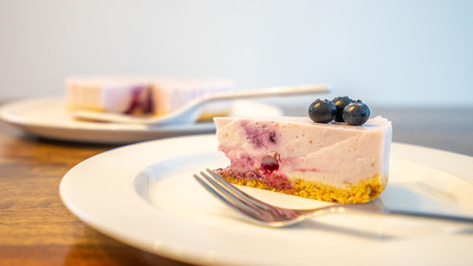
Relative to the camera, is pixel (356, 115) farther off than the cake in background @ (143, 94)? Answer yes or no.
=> No
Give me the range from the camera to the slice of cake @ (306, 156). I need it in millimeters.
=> 361 millimeters
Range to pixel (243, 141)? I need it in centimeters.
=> 37.8 centimeters
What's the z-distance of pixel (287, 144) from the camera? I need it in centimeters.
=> 36.6 centimeters
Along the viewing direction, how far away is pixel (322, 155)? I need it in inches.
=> 14.0 inches
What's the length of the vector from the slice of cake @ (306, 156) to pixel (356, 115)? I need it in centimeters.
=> 3.6 centimeters
